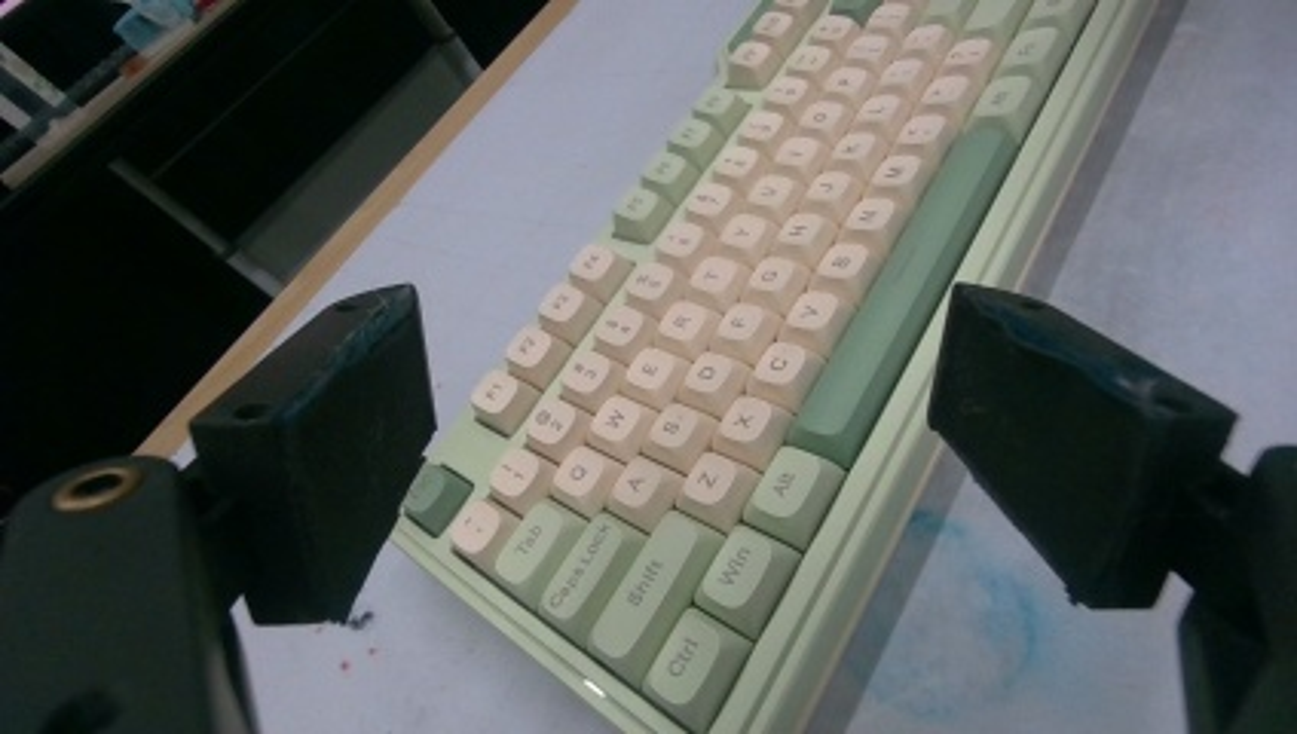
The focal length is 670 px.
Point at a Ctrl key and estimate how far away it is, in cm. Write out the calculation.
Position in the image: (698, 662)
Edges: (661, 650), (726, 689)
Apparent size = √((726 − 661)² + (689 − 650)²) = 76 px
Real size ≈ 1.7 cm
Distance = focal length × real size ÷ apparent size = 670 × 1.7 ÷ 76 = 15.0 cm
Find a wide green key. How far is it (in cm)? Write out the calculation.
Position in the image: (845, 405)
Edges: (880, 278), (934, 307)
Apparent size = √((934 − 880)² + (307 − 278)²) = 61 px
Real size ≈ 1.6 cm
Distance = focal length × real size ÷ apparent size = 670 × 1.6 ÷ 61 = 17.6 cm
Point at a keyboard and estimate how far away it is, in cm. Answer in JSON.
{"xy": [665, 493], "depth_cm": 17.7}
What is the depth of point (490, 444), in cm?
21.8
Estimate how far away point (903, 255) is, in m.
0.187
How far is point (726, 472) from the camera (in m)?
0.170
